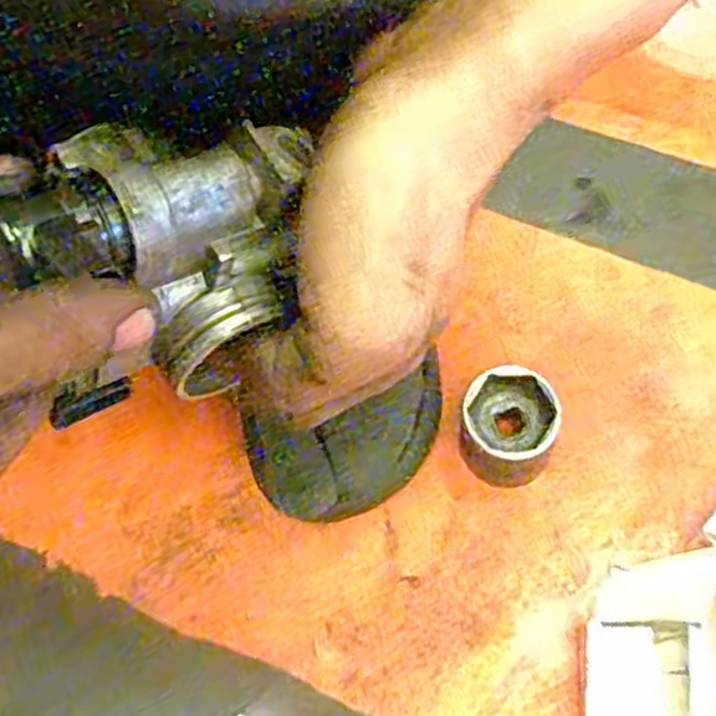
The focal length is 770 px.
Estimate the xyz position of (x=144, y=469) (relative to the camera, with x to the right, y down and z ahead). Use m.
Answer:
(-0.117, 0.059, 0.459)

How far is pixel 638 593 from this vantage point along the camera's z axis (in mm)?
370

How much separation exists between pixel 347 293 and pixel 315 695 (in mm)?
287

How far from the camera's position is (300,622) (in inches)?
16.38

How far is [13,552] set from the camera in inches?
17.56

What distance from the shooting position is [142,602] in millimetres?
430

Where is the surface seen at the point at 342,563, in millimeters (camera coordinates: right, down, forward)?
(-6, 106, 428)

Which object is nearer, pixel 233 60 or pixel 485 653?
pixel 233 60

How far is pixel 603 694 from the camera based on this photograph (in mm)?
362

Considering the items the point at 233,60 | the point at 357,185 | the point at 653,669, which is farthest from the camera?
the point at 653,669

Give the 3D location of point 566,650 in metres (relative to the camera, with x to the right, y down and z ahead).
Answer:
(0.104, 0.143, 0.394)

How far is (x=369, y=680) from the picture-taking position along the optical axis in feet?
1.320

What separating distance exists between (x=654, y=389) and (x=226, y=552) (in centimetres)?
26.1

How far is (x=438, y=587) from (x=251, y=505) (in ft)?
0.360

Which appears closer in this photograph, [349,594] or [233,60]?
[233,60]

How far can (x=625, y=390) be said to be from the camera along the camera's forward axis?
0.459m

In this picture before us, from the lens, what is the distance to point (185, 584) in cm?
43.1

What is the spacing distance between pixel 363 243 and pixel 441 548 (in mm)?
288

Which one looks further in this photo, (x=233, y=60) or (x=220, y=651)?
(x=220, y=651)

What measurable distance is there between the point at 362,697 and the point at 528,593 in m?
0.095

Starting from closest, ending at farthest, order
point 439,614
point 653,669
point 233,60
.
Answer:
1. point 233,60
2. point 653,669
3. point 439,614

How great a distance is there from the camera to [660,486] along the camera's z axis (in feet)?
1.404

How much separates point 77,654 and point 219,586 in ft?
0.237
